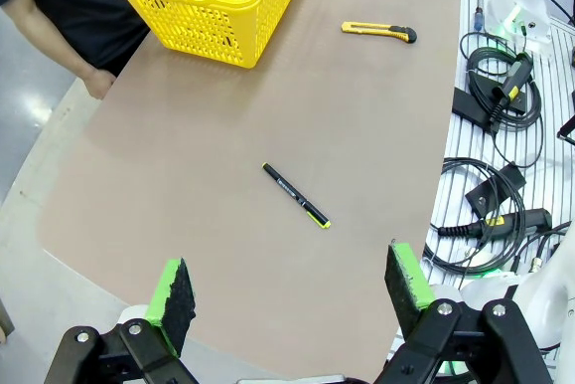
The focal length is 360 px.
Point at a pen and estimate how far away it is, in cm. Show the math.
Location: (320, 219)
Edges: (264, 162), (328, 226)
Size in the image = √((328 − 264)² + (226 − 162)²) = 91 px
Actual size ≈ 13.4 cm
Distance from the camera = focal length × actual size / size in the image = 360 × 13.4 / 91 = 53.0 cm
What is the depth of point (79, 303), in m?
1.279
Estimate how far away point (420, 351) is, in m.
0.076
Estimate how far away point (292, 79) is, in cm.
60.6
